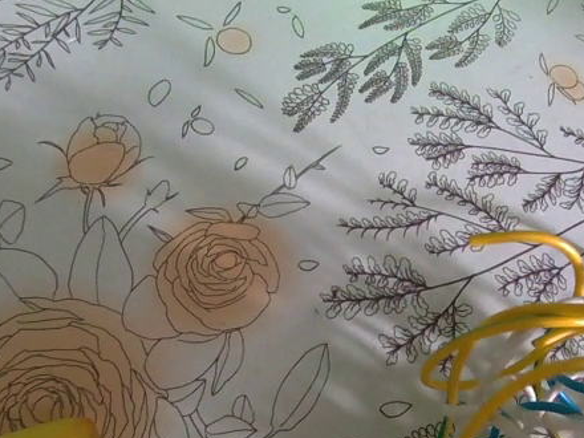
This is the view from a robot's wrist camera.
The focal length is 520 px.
Query: Need depth of the white cloth at x=305, y=108 from the camera. (in millimetres) A rough figure will do. Reply in plain English.
Result: By my estimate, the white cloth at x=305, y=108 is 136 mm from the camera.
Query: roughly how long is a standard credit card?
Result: A standard credit card is about 8.6 cm long.
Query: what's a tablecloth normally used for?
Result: covering and protecting a table
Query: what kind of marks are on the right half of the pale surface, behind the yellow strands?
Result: It has dark line drawings of leafy branches.
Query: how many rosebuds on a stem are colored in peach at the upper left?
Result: There is one peach rosebud.
